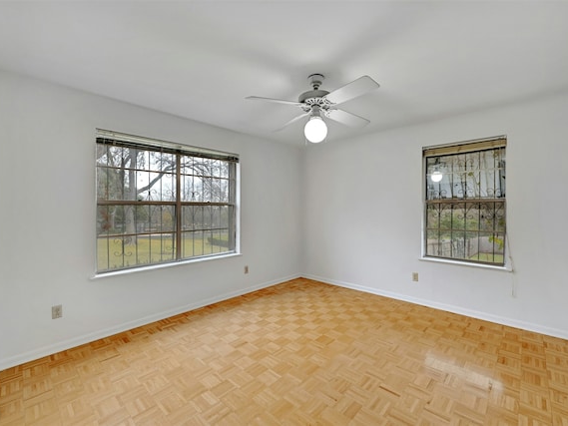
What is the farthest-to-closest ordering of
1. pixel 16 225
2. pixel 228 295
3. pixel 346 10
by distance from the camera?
pixel 228 295 → pixel 16 225 → pixel 346 10

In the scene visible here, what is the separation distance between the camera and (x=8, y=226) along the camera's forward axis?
2331mm

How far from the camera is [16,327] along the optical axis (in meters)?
2.36

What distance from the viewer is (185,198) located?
358 centimetres

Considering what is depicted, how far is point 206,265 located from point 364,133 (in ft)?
9.95

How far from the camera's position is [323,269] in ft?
15.8

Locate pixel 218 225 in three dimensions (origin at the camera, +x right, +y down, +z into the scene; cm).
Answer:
(-95, 19, 398)

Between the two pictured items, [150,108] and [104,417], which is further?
[150,108]

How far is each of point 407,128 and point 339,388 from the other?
331 centimetres

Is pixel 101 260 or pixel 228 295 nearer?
pixel 101 260

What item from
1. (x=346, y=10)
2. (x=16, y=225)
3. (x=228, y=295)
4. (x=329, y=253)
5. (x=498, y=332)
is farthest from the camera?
(x=329, y=253)

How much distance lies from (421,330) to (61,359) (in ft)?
11.3

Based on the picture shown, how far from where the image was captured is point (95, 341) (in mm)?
2716

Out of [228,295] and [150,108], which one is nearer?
[150,108]

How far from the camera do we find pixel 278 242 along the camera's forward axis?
15.4ft

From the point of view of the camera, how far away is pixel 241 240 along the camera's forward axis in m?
4.15

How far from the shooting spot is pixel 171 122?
334 centimetres

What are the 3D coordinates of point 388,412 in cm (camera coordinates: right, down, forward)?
(68, 129, 174)

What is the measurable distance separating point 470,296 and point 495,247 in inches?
25.9

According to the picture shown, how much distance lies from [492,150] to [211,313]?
394 cm

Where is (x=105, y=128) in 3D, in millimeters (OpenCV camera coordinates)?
(-1832, -872, 2841)

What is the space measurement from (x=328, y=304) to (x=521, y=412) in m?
2.17

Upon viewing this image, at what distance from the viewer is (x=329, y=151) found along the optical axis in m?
4.69
